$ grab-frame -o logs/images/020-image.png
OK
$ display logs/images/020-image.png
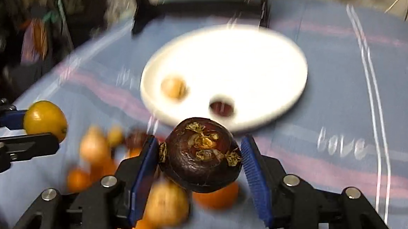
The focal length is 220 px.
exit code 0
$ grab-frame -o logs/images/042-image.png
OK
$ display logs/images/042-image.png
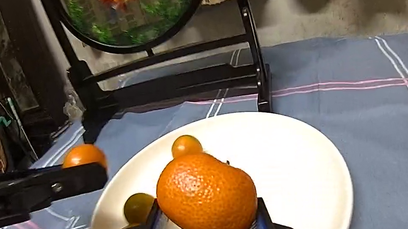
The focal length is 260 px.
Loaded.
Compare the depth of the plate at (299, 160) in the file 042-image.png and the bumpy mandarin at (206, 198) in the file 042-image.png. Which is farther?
The plate
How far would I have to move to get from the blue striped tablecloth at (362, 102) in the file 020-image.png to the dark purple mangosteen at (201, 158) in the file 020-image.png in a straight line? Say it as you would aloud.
Eleven inches
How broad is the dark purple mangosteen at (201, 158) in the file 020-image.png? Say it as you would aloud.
Two inches
